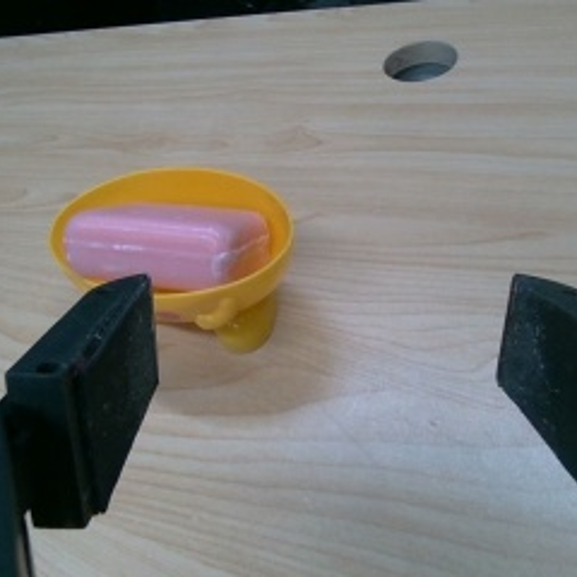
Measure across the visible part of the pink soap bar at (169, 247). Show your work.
Physical span ≈ 8.5 cm
Opposite edges: (66, 247), (268, 247)
Apparent span = 268 - 66 = 202 px
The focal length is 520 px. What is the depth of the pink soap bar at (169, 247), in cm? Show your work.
Depth = focal length * physical span / apparent span = 520 * 8.5 / 202 = 21.9 cm
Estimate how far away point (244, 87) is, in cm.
39.5
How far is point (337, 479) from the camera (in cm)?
20.2
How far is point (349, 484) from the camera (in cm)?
20.0
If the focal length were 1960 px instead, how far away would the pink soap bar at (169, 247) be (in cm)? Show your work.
Depth = focal length * physical span / apparent span = 1960 * 8.5 / 202 = 82.5 cm
